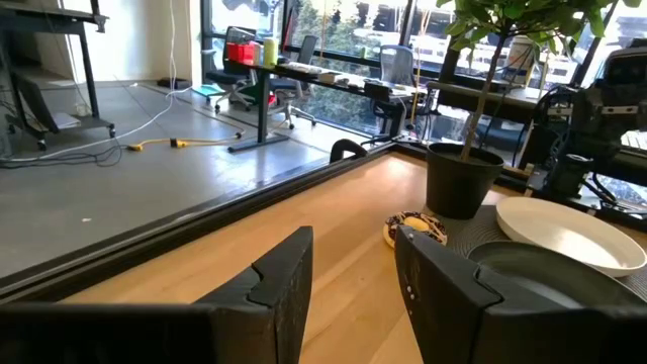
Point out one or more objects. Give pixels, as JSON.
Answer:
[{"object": "dark donut", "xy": [414, 228]}]

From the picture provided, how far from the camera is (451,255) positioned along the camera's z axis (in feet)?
0.266

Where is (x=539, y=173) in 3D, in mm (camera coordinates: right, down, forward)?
(482, -27, 735)

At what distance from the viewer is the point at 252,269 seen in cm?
7.3

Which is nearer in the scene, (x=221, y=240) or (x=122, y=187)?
(x=221, y=240)

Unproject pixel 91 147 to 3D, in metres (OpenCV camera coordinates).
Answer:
(-1.969, -0.321, 2.714)

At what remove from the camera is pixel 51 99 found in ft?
10.596

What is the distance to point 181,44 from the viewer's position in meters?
4.879

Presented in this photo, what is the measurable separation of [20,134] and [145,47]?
2.418m

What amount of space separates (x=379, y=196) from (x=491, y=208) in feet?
0.666

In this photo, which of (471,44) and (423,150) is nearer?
(471,44)

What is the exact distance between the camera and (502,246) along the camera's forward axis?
1.412ft

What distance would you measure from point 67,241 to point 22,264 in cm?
19.8

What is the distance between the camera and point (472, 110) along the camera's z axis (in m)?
1.042

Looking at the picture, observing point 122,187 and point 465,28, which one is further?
point 122,187

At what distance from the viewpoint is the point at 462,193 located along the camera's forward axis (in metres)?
0.506

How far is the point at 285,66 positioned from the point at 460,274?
2628 millimetres

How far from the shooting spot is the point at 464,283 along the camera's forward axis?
6.6 cm
